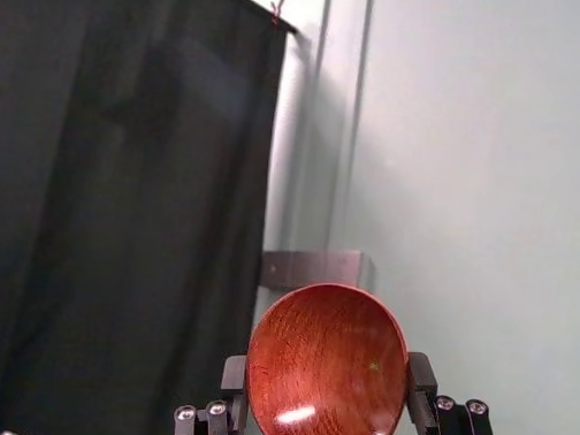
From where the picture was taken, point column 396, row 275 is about 915 millimeters away.
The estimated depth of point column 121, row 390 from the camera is 881 millimeters.
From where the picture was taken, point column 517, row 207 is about 817 millimeters away.
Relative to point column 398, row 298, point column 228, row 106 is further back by 136 millimeters.
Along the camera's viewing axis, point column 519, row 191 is 821 millimeters out.
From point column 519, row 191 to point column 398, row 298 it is 303 millimeters.
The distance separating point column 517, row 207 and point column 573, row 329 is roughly 224 millimeters.
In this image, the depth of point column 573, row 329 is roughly 726 millimeters.
